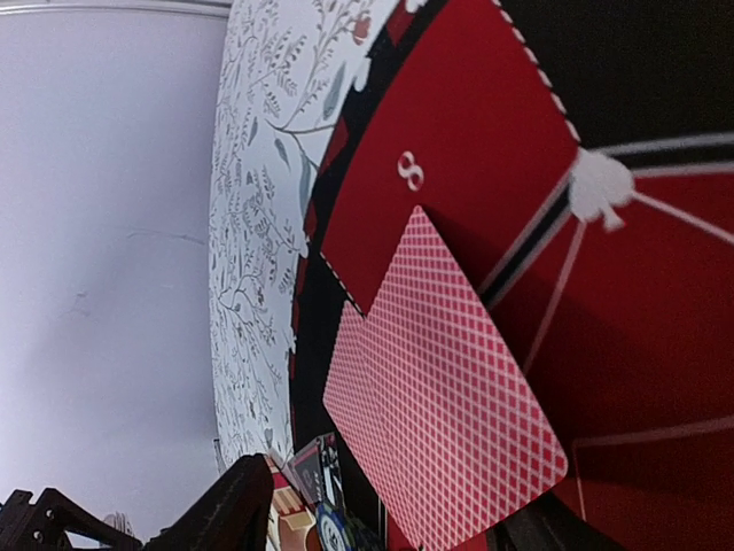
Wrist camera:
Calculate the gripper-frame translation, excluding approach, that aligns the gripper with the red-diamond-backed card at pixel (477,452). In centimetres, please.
2.7cm to the right and 0.4cm up
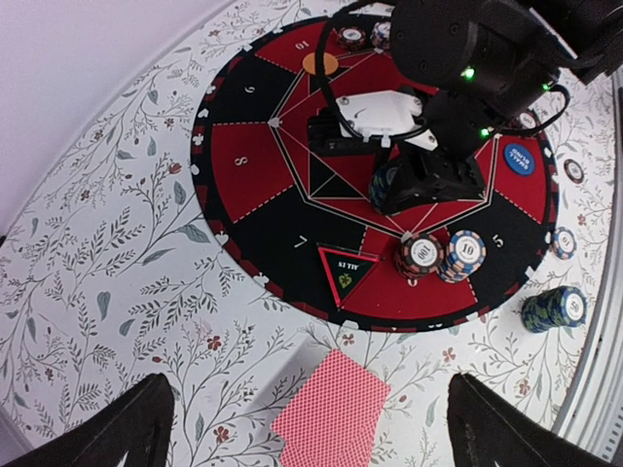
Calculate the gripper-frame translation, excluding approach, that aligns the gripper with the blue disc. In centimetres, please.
27.2cm to the right and 1.1cm up
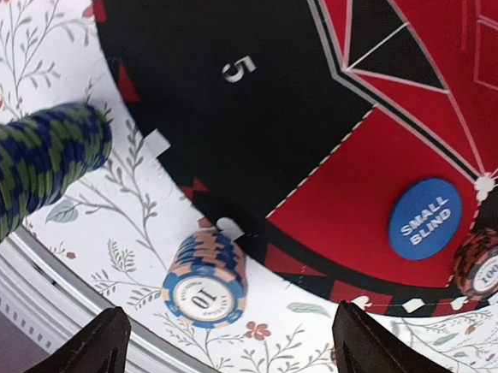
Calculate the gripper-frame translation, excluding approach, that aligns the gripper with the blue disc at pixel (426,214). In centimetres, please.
10.7cm to the right and 1.2cm up
